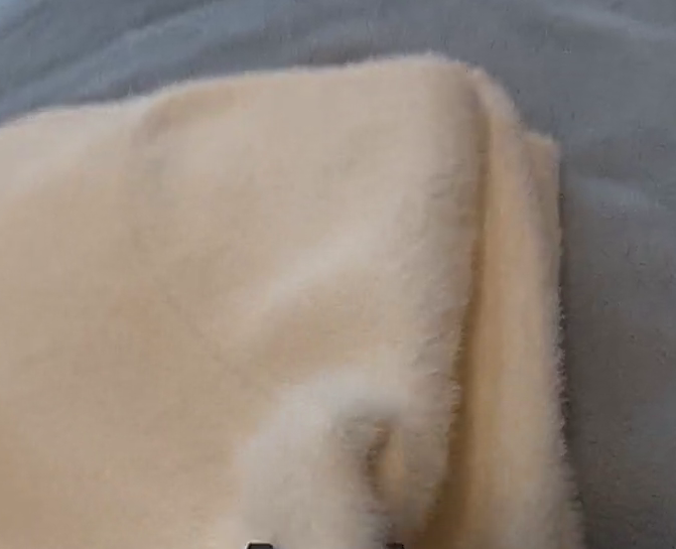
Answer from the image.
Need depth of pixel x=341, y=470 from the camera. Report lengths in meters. 0.113 m
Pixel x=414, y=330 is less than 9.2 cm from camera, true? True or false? false
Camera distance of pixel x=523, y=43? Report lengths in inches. 11.4 in
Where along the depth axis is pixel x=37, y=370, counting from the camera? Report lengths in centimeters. 17.6 cm
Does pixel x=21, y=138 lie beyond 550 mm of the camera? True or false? false
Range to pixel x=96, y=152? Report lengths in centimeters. 22.8 cm
